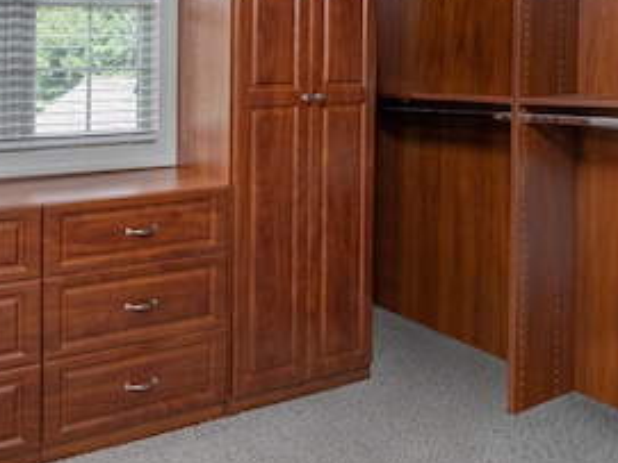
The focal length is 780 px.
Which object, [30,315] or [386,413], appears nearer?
[30,315]

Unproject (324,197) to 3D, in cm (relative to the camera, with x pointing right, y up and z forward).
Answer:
(5, 14, 317)

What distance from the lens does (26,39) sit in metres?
2.99

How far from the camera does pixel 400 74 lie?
4098 mm

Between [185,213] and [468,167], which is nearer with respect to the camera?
[185,213]

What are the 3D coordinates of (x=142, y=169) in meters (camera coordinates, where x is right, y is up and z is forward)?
(-0.72, 0.27, 3.30)

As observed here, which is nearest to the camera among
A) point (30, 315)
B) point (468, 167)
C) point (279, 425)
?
point (30, 315)

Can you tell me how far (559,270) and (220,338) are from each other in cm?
135

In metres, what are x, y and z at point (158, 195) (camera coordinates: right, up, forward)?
(-0.54, 0.13, 2.71)

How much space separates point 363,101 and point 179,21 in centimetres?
87

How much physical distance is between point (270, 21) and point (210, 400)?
56.6 inches

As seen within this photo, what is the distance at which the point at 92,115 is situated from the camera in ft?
10.5

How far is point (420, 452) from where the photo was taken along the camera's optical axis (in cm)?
281

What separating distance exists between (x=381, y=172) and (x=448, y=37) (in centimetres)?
80

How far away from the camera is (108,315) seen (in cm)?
262

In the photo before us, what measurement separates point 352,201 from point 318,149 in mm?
276

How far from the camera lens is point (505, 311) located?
3653 millimetres

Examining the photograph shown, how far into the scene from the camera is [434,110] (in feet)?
12.6

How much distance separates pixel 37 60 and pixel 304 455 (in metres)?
1.84

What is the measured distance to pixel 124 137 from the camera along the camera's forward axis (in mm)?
3287

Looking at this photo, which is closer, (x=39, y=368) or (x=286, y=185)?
(x=39, y=368)

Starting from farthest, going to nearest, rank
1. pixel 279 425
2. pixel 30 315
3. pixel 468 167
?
pixel 468 167, pixel 279 425, pixel 30 315

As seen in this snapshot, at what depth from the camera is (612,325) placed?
10.4 feet
